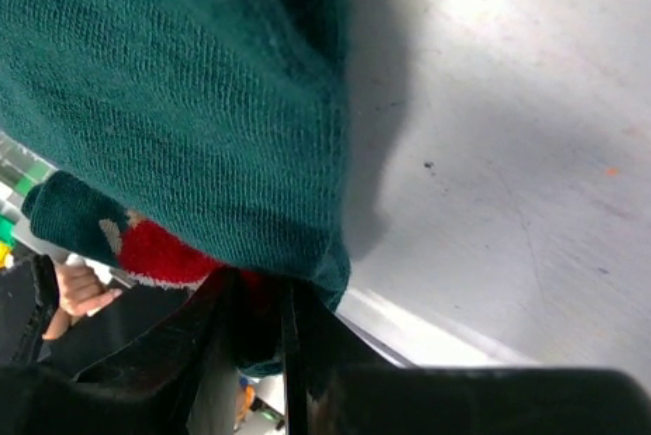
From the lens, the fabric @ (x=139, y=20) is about 0.070 metres away.
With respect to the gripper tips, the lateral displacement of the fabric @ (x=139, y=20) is 0.012 metres to the left.
